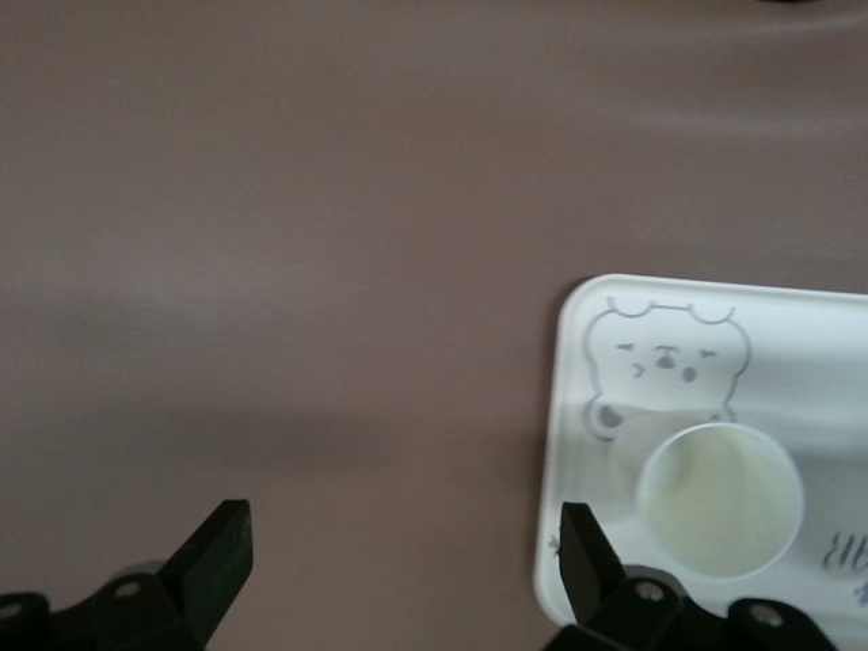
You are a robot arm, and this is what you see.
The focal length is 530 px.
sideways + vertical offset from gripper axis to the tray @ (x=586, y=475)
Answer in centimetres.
Right 10.3 centimetres, down 4.2 centimetres.
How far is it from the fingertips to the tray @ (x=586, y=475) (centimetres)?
Roughly 19.5 centimetres.
